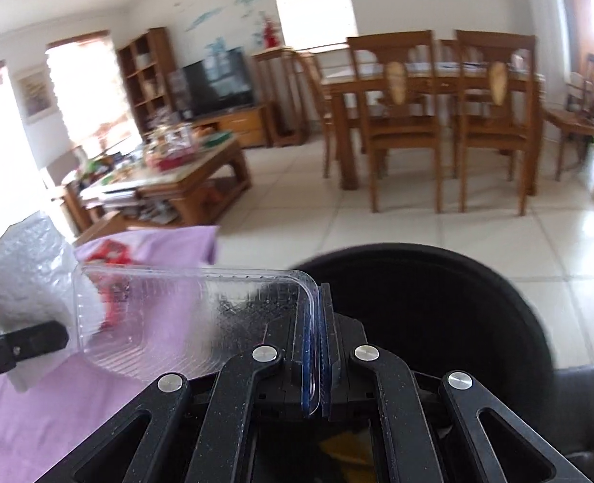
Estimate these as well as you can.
### quick check: point (x=211, y=103) or point (x=326, y=46) closer to cam?
1. point (x=326, y=46)
2. point (x=211, y=103)
1

### Range to point (x=151, y=86)?
1. 7.25 m
2. 3.50 m
3. 5.04 m
4. 10.44 m
2

### does the camera sit more than 2 m from point (x=154, y=47)
1. Yes
2. No
1

### What's the depth of point (x=182, y=73) in this frame?
1. 3.29 m
2. 2.00 m
3. 5.42 m
4. 8.91 m
1

### Guess how far point (x=316, y=167) is from the lens.
1. 2.52 m
2. 1.16 m
1

### Along the viewing direction, how far away is point (x=127, y=85)?
1. 2.30 m
2. 3.51 m
3. 5.38 m
2

### Based on this photo, what's the distance between point (x=154, y=47) and point (x=326, y=46)?
1. 4.96 m
2. 10.41 m
3. 2.36 m
4. 21.86 m
3

### Estimate, in the real 3D scene, the distance from point (x=211, y=103) to point (x=316, y=167).
1. 3.03 m
2. 4.75 m
3. 1.93 m
3

